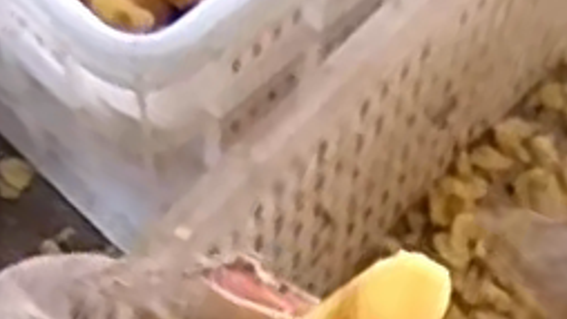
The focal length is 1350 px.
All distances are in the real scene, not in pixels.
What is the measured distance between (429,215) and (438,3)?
0.907ft

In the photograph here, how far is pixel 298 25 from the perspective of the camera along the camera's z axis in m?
0.814

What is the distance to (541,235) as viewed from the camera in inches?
37.38

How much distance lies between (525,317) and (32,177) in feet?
1.259

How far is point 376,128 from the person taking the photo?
768mm

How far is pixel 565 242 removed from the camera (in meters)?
0.945

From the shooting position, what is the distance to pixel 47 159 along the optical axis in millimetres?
1029

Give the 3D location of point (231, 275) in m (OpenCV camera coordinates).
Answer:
(-0.012, 0.028, 0.321)

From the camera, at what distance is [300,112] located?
672 millimetres

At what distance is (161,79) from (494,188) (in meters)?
0.340

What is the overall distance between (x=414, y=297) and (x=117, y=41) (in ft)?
1.415

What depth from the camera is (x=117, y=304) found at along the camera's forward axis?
311 mm

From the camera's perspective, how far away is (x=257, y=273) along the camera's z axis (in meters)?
0.324

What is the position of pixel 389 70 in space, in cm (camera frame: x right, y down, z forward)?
(5.6, -4.7, 71.6)

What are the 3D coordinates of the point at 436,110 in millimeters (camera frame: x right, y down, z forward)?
(94, -30, 835)

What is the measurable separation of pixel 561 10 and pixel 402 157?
0.582ft

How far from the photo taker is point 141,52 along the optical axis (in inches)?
27.33
